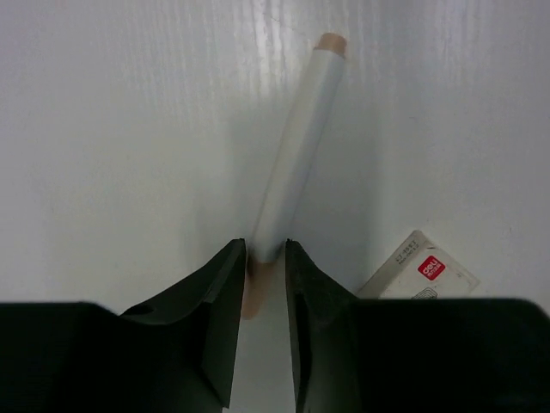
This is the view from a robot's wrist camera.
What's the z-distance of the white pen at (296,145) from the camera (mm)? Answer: 137
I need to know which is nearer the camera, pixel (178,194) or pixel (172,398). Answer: pixel (172,398)
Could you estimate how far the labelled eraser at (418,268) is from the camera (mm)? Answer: 135
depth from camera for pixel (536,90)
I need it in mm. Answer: 130
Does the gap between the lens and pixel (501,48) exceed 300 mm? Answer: no
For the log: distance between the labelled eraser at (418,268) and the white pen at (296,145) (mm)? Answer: 70
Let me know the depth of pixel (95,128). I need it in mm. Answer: 138
